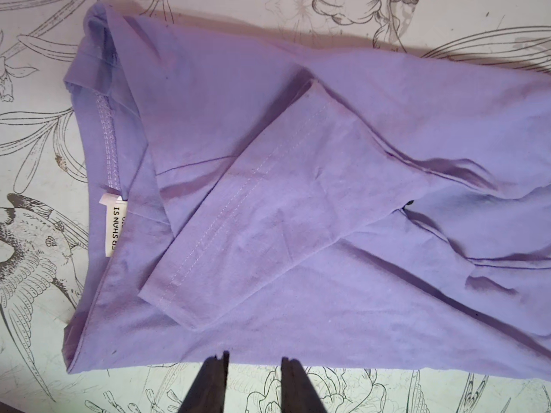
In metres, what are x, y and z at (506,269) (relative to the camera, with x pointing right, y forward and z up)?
(0.193, 0.258, -0.050)

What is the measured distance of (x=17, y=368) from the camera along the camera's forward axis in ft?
0.678

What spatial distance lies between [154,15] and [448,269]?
281 millimetres

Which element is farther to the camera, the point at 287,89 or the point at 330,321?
the point at 330,321

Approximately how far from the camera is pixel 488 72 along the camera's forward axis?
0.227 m

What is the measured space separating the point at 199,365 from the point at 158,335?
46mm

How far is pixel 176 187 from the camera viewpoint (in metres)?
0.192

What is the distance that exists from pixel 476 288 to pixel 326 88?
208 millimetres

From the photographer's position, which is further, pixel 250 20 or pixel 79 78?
pixel 250 20

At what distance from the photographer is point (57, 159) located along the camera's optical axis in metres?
0.189

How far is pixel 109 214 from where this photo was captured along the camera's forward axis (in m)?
0.198

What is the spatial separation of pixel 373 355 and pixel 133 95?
267mm

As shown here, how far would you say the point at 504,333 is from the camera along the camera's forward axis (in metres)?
0.280

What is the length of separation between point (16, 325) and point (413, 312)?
0.320 meters

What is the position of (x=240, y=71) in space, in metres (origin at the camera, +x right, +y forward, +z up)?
(-0.024, 0.188, 0.082)

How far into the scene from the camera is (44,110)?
0.182m

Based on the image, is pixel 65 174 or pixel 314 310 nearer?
pixel 65 174

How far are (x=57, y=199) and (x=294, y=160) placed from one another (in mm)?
166

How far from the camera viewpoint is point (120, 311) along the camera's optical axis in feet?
0.668

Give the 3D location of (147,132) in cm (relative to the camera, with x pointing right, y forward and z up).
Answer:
(-8.4, 18.5, 4.5)

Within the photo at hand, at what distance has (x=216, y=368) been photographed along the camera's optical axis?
0.085 m
